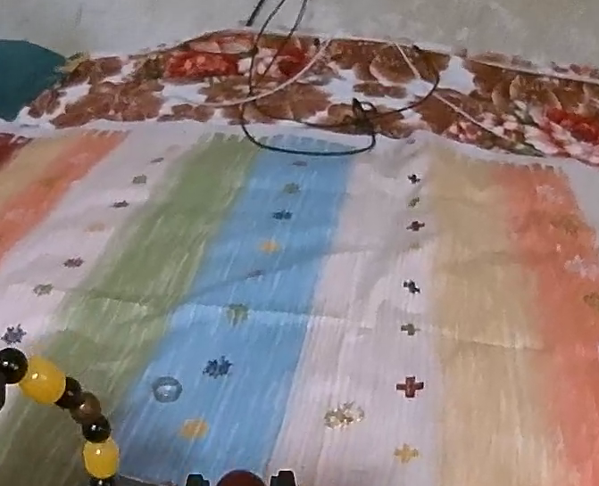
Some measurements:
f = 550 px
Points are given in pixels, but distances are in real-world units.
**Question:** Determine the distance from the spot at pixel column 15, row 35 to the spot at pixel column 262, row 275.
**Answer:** ~1013mm.

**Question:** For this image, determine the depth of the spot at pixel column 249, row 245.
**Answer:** ~539mm.

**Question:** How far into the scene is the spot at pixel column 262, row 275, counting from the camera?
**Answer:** ~495mm.

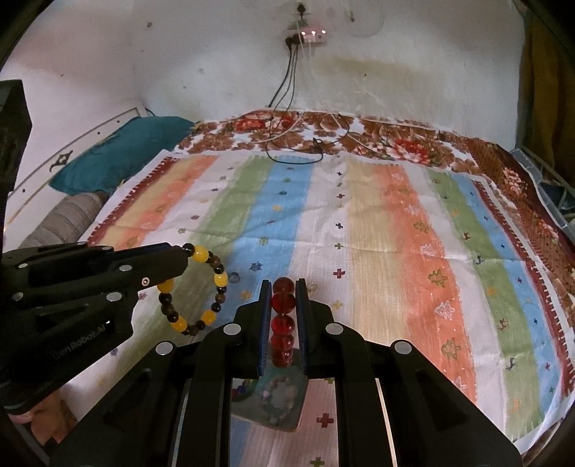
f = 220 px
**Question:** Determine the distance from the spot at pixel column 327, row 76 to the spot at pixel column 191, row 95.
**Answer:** ~679mm.

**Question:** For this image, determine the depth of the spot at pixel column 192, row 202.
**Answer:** ~537mm.

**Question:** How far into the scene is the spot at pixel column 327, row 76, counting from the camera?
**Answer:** ~750mm.

